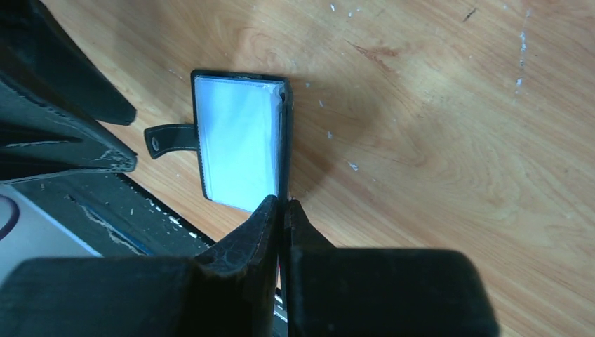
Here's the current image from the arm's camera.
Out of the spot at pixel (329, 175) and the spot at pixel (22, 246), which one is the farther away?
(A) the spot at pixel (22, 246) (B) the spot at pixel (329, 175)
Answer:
A
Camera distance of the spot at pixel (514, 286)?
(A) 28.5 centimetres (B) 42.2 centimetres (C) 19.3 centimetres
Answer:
C
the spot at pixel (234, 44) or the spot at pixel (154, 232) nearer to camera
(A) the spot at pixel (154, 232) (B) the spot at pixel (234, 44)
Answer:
B
